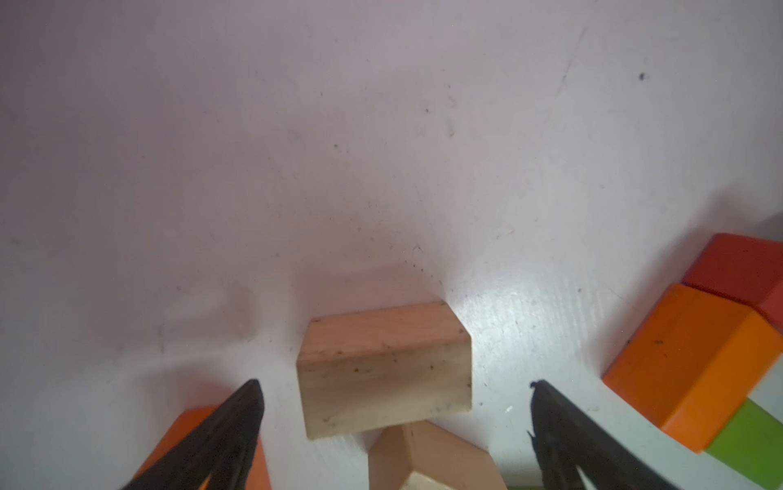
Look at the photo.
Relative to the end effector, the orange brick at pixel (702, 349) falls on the right.
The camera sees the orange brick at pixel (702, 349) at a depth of 117mm.
